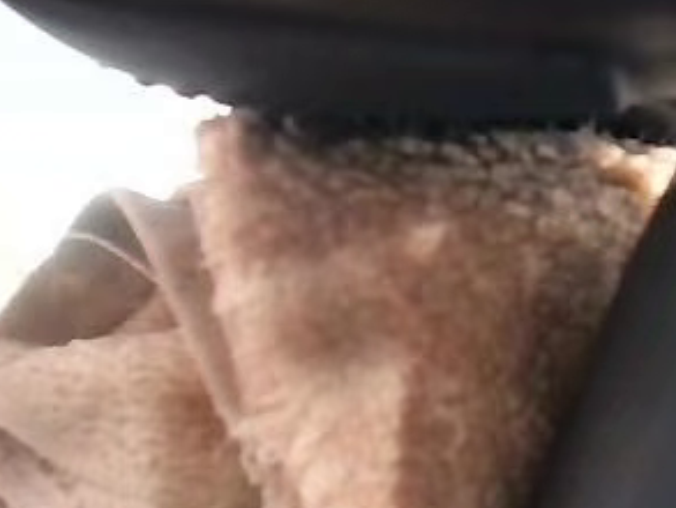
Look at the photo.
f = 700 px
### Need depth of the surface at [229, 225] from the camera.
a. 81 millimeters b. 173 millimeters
a

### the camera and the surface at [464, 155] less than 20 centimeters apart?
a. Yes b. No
a

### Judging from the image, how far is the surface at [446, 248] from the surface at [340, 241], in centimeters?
1.2 centimeters

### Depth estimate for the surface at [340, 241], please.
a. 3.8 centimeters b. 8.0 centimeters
b

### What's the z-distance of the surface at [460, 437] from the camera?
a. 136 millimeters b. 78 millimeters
b

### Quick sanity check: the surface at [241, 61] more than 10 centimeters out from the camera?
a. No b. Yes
a

